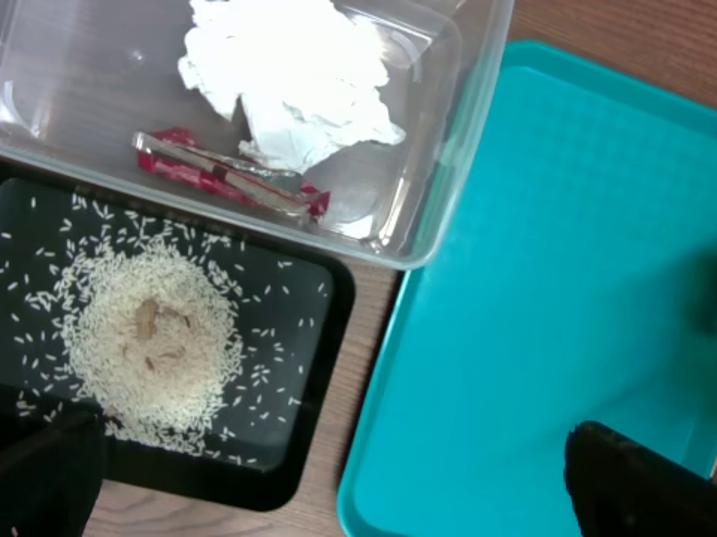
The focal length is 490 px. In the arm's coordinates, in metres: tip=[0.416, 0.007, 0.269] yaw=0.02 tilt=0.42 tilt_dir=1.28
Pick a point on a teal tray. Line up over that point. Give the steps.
Teal tray: pixel (613, 254)
Going straight down, the gripper lands at: (286, 292)
Offset right in the image ≈ 0.265 m
Offset up in the image ≈ 0.032 m
Image right, in the arm's axes = (cos(yaw), sin(yaw)) = (cos(0.02), sin(0.02)) = (1.000, 0.020)
Image up, in the arm's axes = (-sin(yaw), cos(yaw)) = (-0.020, 1.000)
Move = offset right × image right + offset up × image up = 0.265 × (1.000, 0.020) + 0.032 × (-0.020, 1.000) = (0.264, 0.037) m
Goal = tip + move = (0.416, 0.007) + (0.264, 0.037) = (0.680, 0.044) m
Distance to move = √(0.264² + 0.037²) = 0.267 m
Lined up before the move (within 0.02 m)? 0.267 ≥ 0.02, so no
